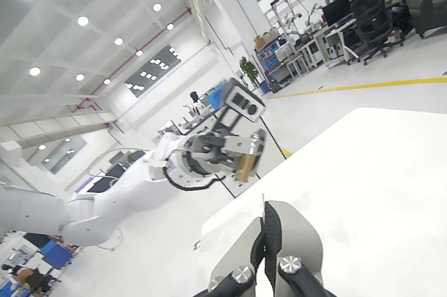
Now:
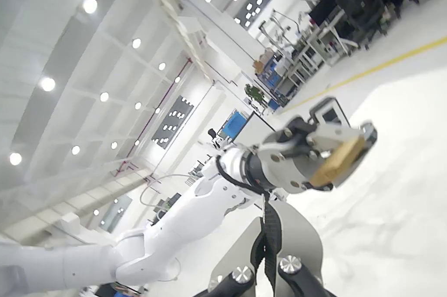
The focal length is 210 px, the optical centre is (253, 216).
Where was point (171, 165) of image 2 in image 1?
[140, 117]
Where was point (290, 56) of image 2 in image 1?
[293, 44]
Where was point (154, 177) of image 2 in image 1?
[117, 125]
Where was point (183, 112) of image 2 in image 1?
[167, 63]
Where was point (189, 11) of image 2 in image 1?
out of view
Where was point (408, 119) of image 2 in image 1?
[375, 146]
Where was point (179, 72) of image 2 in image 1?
[175, 19]
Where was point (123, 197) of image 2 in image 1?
[77, 138]
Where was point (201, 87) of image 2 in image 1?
[194, 42]
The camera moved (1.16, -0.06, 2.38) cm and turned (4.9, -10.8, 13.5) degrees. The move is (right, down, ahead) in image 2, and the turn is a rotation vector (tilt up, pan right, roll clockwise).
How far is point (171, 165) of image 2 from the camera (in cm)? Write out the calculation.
Match in image 1: (140, 117)
Lens distortion: small
Without the rotation = (140, 117) rotated by (-4.9, 10.8, -13.5) degrees = (174, 166)
Shift in x = 174 - 171 = 3 px, too small to triangulate
Estimated depth ≈ 607.9 cm
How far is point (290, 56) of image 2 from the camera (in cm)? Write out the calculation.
Match in image 1: (293, 44)
Lens distortion: too large to triangulate
Estimated depth ≈ 454.8 cm
